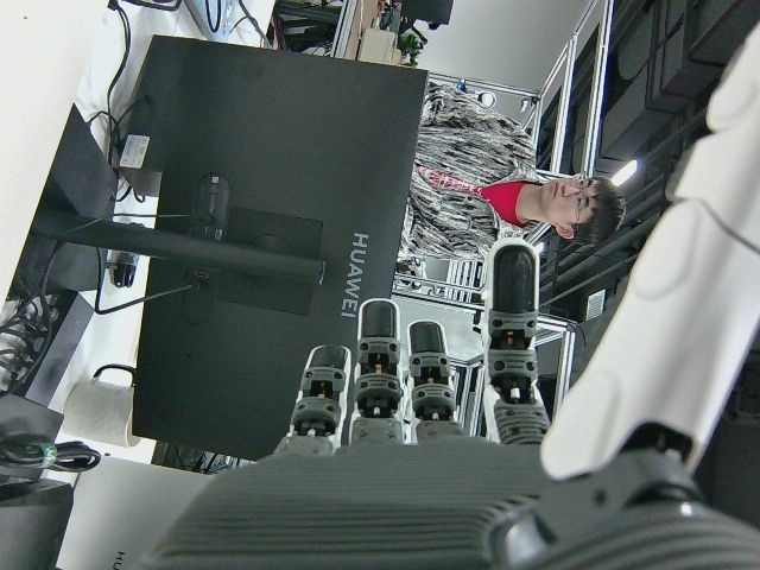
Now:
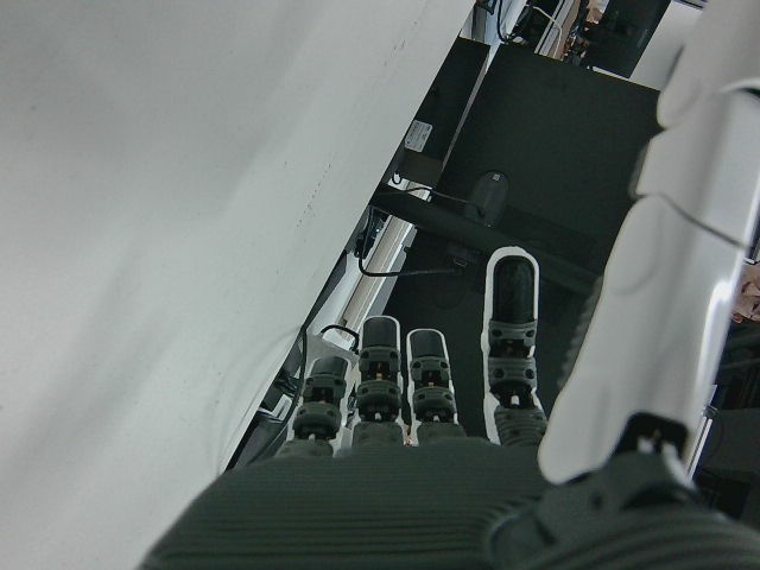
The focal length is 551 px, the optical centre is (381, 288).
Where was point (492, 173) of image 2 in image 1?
[210, 177]
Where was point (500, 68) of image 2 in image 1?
[193, 65]
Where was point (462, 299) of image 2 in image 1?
[212, 312]
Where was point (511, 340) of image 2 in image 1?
moved
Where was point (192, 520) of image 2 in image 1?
on the gripper
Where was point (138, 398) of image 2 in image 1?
out of view
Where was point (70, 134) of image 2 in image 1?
out of view
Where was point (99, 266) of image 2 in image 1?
out of view
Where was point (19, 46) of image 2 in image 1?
out of view
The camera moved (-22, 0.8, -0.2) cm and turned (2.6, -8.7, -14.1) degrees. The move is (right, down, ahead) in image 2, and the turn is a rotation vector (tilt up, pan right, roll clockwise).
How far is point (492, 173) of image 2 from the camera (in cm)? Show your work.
Match in image 1: (210, 177)
Lens distortion: small
With the camera's turn undone = (210, 177) rotated by (-2.6, 8.7, 14.1) degrees = (326, 179)
Shift in x = 326 - 492 = -166 px
Pixels from centre = 326 - 381 = -55 px
Depth = (focal length × move right - pixels from centre × move ahead) / shift = (551 × (-22) - (-55) × (-0.2)) / (-166) = (-12122 - 11) / (-166) = -12133 / (-166) = 73.1 cm
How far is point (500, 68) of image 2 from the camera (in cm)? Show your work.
Match in image 1: (193, 65)
Lens distortion: small
With the camera's turn undone = (193, 65) rotated by (-2.6, 8.7, 14.1) degrees = (337, 73)
Shift in x = 337 - 500 = -163 px
Pixels from centre = 337 - 381 = -44 px
Depth = (focal length × move right - pixels from centre × move ahead) / shift = (551 × (-22) - (-44) × (-0.2)) / (-163) = (-12122 - 8.8) / (-163) = -12130.8 / (-163) = 74.4 cm
